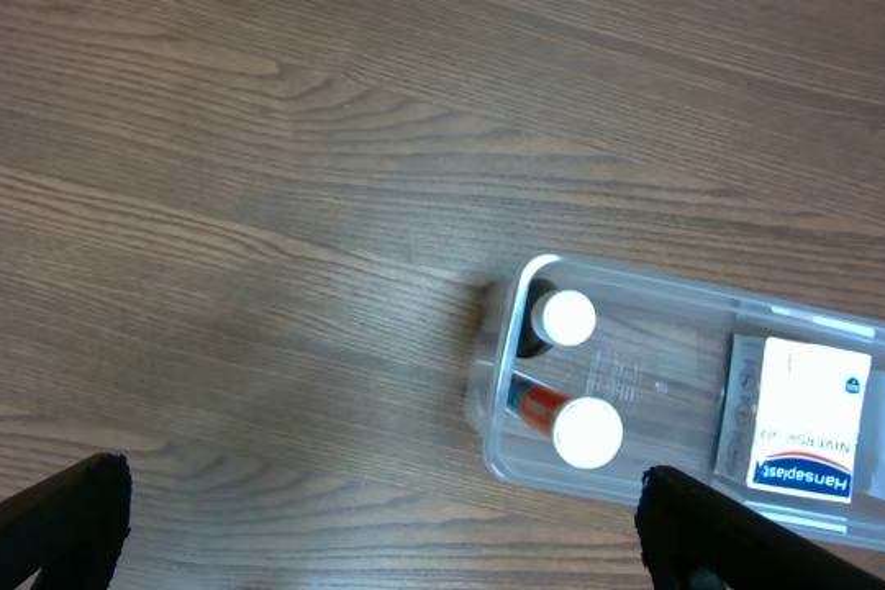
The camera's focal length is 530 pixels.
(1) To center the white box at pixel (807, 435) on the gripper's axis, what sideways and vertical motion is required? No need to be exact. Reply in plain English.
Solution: It's 12 inches right and 7 inches down in the gripper's frame.
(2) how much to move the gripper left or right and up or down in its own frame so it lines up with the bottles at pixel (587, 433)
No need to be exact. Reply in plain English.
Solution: The in-plane displacement from the gripper axis to the bottles at pixel (587, 433) amounts to 4 inches right and 4 inches down.
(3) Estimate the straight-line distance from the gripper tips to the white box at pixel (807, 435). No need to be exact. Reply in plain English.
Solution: roughly 16 inches
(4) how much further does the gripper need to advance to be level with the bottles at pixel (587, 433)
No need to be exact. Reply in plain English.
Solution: It's 5 inches.
